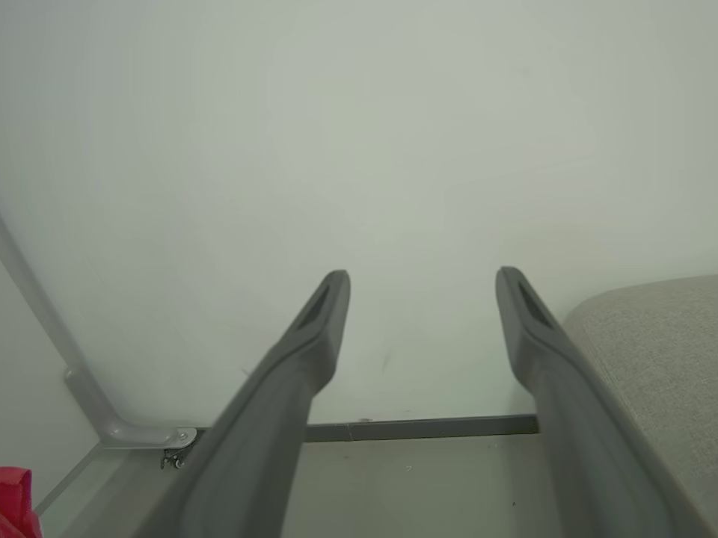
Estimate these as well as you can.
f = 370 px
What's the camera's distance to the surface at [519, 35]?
Approximately 378 mm.

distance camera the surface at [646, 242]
Approximately 441 mm.

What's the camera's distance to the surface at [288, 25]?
Approximately 430 mm.

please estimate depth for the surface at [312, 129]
Approximately 478 mm.

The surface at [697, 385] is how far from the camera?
Approximately 261 mm.

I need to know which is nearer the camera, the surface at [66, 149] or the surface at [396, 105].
The surface at [396, 105].

